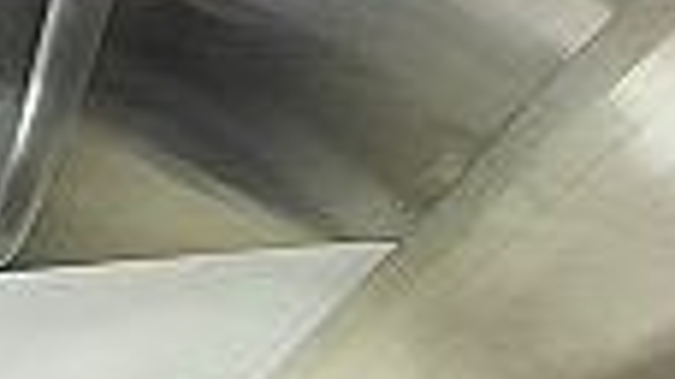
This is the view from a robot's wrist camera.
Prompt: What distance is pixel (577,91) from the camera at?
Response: Approx. 85.2 cm

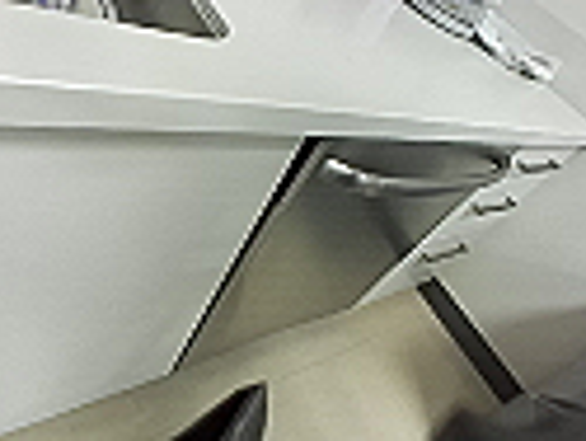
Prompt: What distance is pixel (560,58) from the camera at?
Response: Approx. 124.6 cm

